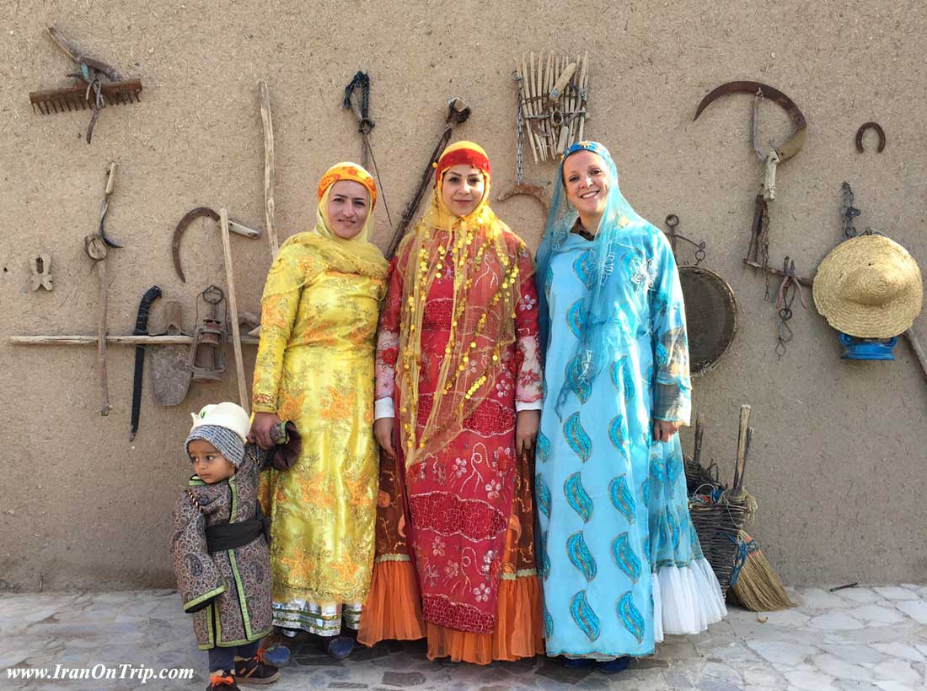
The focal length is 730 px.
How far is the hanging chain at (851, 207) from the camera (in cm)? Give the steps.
Edges: (846, 181), (846, 239)
Physical span ~ 27.4 cm
Apparent span = 239 - 181 = 58 px
Depth = focal length * physical span / apparent span = 730 * 27.4 / 58 = 344.9 cm
